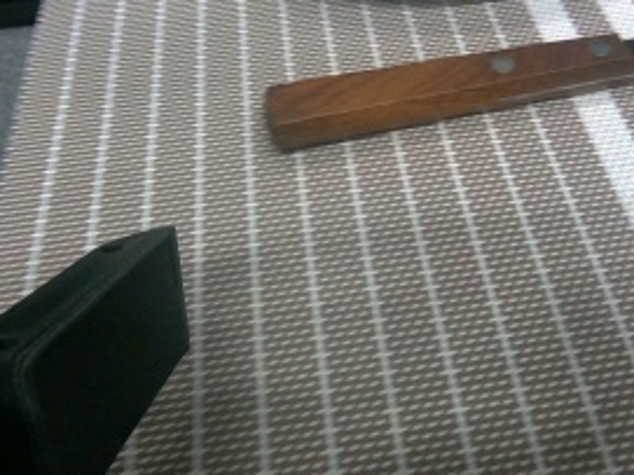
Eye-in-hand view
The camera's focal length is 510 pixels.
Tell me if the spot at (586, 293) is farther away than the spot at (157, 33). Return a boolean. False
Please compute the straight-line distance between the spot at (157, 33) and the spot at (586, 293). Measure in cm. 14
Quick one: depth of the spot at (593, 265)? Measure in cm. 11
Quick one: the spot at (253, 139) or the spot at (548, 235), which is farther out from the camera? spot at (253, 139)
